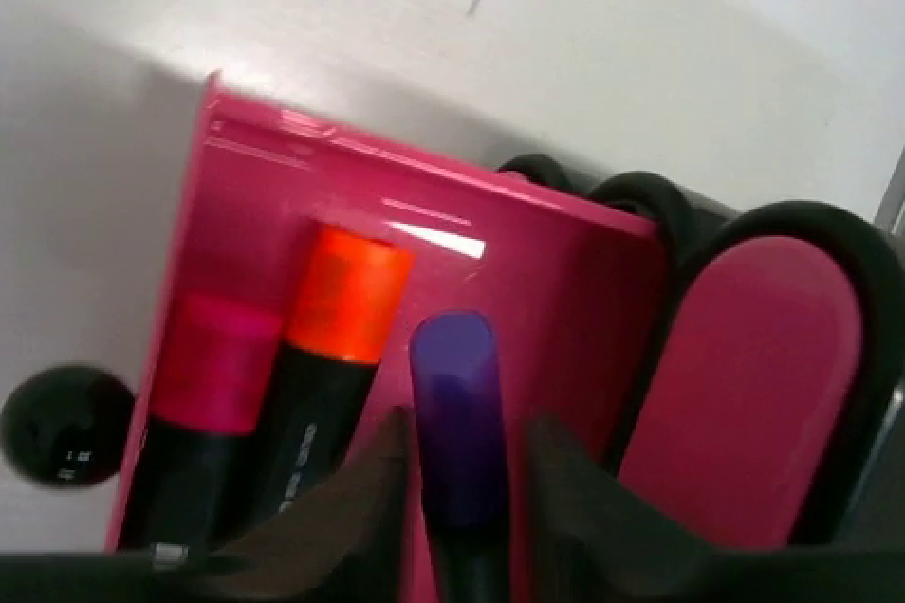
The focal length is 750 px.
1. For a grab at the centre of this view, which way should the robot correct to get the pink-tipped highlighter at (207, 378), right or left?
Left.
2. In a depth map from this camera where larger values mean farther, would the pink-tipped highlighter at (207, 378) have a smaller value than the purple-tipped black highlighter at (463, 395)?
No.
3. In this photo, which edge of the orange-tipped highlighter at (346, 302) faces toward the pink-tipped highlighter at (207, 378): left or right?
Left.
